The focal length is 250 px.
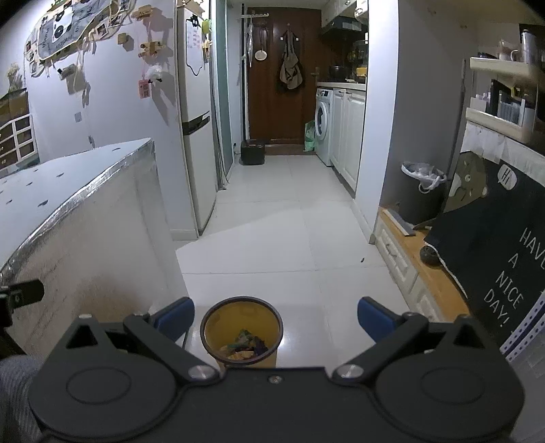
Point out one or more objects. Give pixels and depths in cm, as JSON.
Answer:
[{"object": "washing machine", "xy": [323, 126], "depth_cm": 249.8}]

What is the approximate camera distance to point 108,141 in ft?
3.689

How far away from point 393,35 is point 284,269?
1359 mm

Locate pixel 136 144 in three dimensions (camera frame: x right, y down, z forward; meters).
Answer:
(-0.400, -0.258, 0.600)

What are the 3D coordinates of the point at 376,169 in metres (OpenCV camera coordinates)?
(0.567, -0.390, 1.363)

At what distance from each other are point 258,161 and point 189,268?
169.5 centimetres

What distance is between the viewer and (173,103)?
3.498ft

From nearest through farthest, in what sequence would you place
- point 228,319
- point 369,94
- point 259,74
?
1. point 228,319
2. point 369,94
3. point 259,74

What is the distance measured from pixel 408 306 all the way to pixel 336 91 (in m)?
1.912

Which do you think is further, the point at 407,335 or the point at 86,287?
the point at 86,287

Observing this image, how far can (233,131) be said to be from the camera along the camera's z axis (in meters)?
2.735

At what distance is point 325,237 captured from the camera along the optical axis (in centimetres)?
155.5

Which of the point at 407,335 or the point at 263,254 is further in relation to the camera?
the point at 263,254

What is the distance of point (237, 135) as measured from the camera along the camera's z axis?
2.819 m

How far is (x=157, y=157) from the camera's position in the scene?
3.996 ft

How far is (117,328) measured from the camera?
77mm

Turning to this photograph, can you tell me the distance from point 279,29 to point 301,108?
112.6cm

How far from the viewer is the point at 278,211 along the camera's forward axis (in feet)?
5.971
